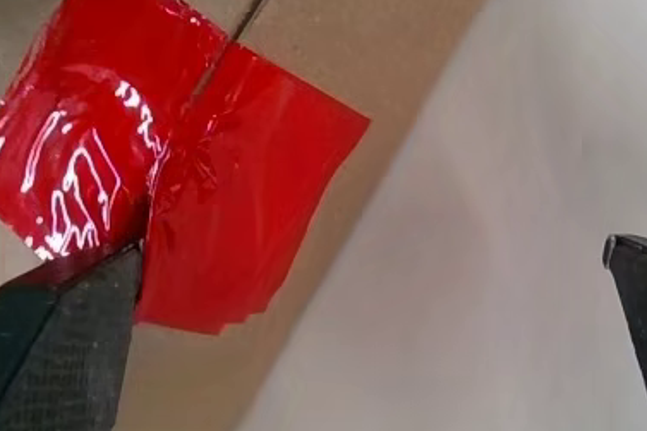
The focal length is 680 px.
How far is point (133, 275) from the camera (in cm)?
9.4
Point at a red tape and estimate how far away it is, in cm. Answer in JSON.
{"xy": [105, 151], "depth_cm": 10.1}
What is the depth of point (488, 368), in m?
0.137
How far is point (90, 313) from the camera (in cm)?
7.9
